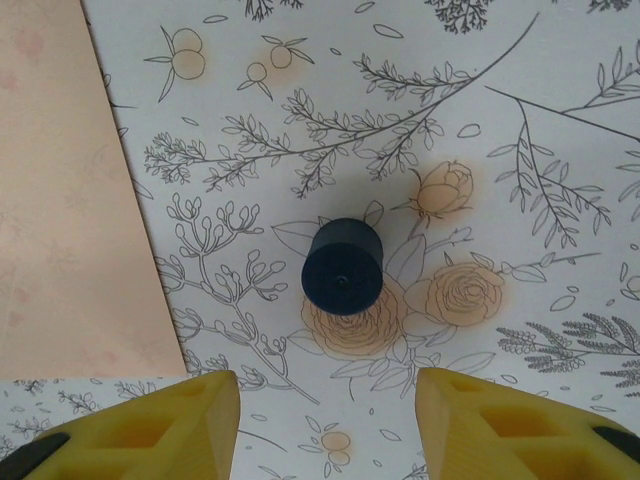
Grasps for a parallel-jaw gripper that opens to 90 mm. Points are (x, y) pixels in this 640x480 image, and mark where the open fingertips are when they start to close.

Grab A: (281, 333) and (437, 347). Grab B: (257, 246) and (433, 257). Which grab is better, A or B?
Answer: B

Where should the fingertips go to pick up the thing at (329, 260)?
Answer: [[277, 246], [411, 269]]

